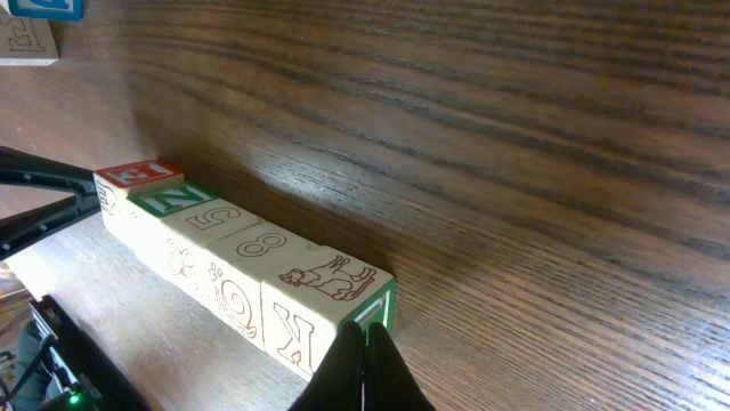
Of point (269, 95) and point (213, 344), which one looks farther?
point (213, 344)

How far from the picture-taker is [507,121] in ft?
0.279

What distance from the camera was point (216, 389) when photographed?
237 millimetres

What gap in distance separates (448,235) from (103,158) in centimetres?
23.9

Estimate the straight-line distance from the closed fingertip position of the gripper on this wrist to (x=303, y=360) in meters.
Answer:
0.024

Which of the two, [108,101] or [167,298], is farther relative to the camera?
[167,298]

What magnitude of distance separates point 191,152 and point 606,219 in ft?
0.536

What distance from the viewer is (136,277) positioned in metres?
0.266

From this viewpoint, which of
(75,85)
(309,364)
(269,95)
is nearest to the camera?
(309,364)

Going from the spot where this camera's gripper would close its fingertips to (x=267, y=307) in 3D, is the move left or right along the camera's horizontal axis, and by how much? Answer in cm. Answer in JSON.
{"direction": "left", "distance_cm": 2.8}

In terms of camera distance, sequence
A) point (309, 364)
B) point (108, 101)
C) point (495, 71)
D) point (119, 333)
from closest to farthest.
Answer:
point (495, 71) → point (309, 364) → point (108, 101) → point (119, 333)

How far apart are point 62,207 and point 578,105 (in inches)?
8.61

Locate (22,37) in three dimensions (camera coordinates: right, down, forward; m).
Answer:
(-0.200, -0.099, 0.217)

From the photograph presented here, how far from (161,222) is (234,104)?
0.175ft

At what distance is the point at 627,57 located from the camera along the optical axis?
0.069 m

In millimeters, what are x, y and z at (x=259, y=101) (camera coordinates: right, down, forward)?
(-37, -37, 133)

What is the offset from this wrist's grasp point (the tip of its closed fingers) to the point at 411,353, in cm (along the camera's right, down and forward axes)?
(1.7, 1.5, 2.9)

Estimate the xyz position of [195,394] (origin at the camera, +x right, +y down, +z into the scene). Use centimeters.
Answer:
(-11.9, 13.6, 26.3)

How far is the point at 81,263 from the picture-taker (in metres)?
0.345

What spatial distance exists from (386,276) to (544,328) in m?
0.046

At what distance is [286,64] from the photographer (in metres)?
0.120

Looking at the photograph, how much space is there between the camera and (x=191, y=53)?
0.490 ft

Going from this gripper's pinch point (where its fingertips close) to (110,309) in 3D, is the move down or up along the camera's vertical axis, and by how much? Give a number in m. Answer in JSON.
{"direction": "down", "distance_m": 0.061}

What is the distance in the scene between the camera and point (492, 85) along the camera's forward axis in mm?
85

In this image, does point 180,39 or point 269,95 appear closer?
point 269,95

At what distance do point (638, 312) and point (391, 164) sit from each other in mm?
68

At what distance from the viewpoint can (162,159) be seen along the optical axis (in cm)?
19.0
